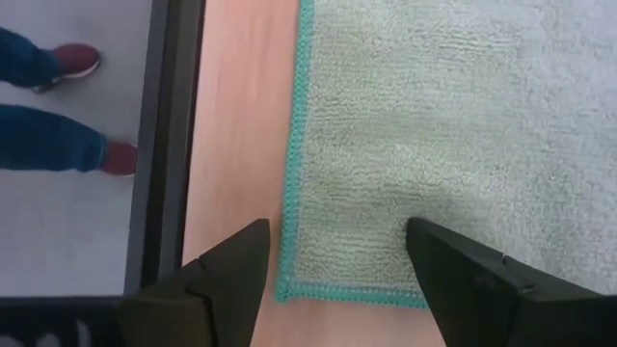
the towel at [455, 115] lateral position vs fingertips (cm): right 3.9
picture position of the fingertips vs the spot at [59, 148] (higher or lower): lower
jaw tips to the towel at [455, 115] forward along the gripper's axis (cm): 1.0
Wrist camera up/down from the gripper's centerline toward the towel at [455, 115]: up
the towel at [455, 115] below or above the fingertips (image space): above
